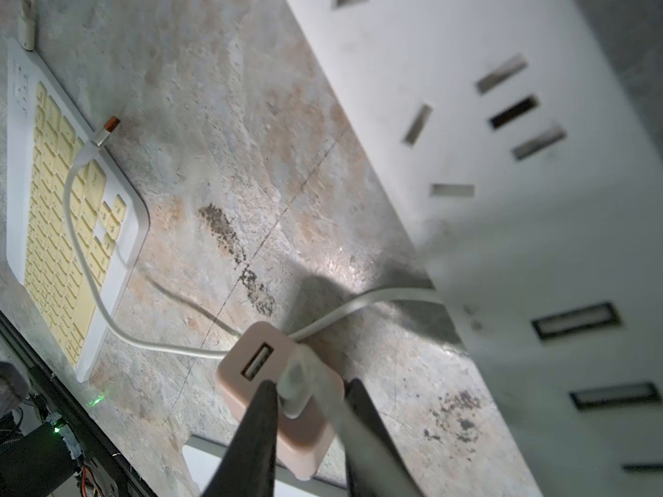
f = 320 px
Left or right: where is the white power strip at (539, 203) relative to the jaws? Going by the photo, right.
